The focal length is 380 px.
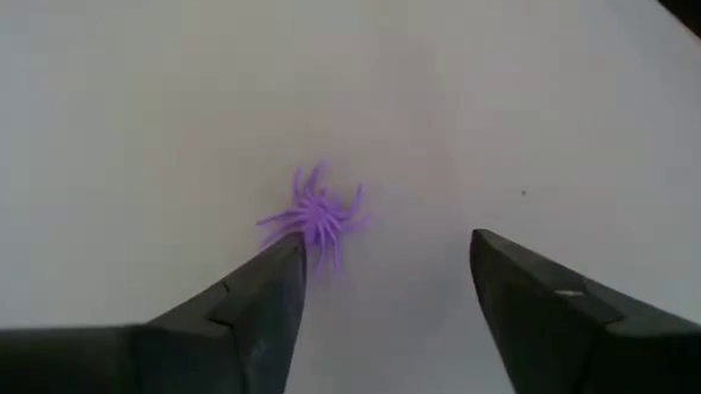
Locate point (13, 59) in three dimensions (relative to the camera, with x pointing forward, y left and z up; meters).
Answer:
(0.122, 0.109, 0.044)

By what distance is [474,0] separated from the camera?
12.3 centimetres

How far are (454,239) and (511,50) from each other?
63 mm

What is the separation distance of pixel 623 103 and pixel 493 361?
8.8 cm

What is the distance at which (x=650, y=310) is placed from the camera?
6.5 centimetres

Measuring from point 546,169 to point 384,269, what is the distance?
0.06m

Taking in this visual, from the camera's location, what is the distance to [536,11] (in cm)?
12.2

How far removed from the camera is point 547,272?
78mm

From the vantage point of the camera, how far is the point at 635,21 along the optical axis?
12.1cm

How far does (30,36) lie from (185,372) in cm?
13.8

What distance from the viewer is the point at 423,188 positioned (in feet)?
0.38

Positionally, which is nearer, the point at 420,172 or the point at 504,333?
the point at 504,333

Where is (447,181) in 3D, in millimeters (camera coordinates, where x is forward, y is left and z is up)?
(115, -29, 5)

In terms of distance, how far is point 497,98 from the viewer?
0.388 ft

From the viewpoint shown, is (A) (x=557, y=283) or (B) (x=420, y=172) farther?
(B) (x=420, y=172)

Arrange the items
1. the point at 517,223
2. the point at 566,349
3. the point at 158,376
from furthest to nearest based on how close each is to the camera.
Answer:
the point at 517,223, the point at 566,349, the point at 158,376

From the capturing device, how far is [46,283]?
4.17 inches

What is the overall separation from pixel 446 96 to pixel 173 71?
0.285 feet

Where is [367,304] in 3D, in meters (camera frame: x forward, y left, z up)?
(0.111, -0.005, -0.031)

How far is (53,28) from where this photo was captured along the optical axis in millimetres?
123

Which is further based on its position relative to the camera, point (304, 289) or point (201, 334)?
point (304, 289)

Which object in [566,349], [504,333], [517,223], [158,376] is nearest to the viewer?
[158,376]
